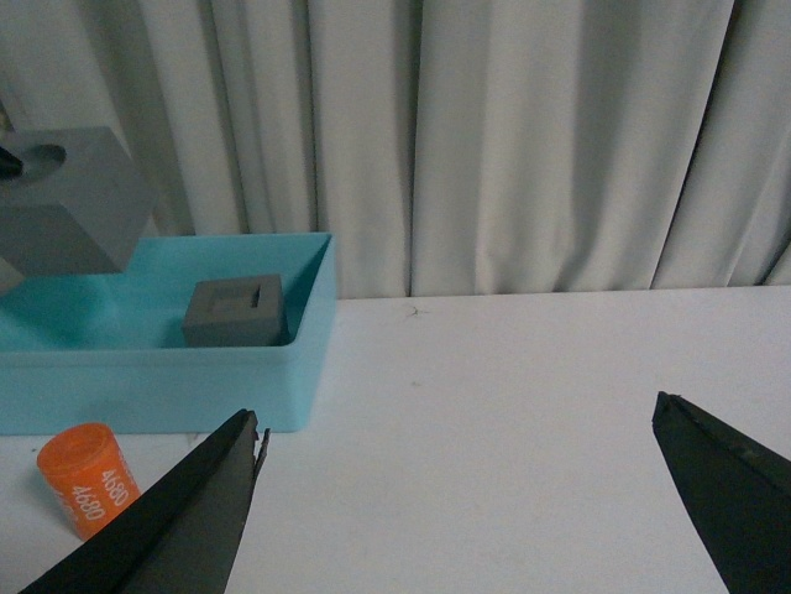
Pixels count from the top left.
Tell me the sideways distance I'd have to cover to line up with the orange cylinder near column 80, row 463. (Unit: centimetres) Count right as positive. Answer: -22.4
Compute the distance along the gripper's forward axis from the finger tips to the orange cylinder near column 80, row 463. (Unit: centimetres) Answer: 15.7
